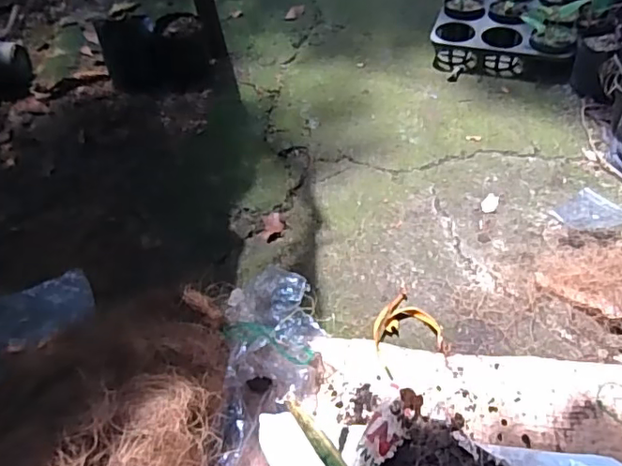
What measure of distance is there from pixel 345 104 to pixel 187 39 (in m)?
0.39

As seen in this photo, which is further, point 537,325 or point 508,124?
point 508,124

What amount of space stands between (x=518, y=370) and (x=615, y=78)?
66.2 cm

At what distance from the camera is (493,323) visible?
804 mm

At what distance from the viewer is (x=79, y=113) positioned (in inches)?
49.69

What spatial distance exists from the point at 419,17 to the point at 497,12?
21.2 cm

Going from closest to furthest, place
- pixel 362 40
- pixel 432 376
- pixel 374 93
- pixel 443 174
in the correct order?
pixel 432 376 → pixel 443 174 → pixel 374 93 → pixel 362 40

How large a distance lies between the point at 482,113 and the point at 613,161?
278 mm

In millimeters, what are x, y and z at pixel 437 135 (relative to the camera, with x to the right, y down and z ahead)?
(258, -197, 1130)

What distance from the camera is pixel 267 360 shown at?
2.555 ft

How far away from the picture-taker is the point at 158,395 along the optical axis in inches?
21.63

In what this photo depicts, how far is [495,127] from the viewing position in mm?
1133

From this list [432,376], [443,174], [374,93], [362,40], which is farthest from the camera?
[362,40]

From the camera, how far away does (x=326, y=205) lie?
1022 millimetres

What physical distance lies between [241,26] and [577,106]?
86.3cm

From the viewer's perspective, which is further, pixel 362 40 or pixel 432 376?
pixel 362 40

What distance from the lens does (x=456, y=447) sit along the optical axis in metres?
0.66

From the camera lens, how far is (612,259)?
84.9 cm

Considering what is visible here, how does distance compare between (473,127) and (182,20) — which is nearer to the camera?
(473,127)

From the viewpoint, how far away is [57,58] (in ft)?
4.60

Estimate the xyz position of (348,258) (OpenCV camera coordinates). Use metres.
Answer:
(0.064, 0.043, 0.932)

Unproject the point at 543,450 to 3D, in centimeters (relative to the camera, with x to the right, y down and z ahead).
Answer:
(27.7, 25.9, 64.3)

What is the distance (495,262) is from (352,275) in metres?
0.23
